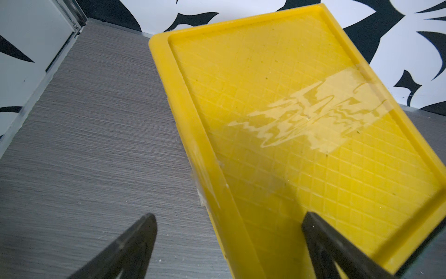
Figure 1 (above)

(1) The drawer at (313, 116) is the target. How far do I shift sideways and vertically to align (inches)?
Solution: 2.6 inches to the right, then 1.8 inches up
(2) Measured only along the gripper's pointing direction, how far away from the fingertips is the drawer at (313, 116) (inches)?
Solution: 1.9 inches
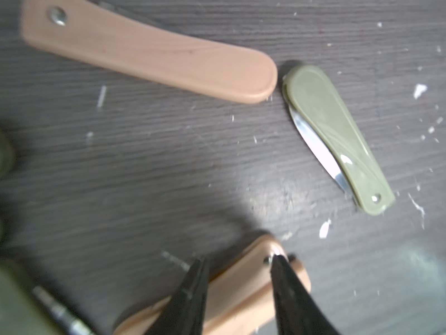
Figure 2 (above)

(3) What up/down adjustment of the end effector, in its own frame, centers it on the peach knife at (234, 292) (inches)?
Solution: 0.6 inches down
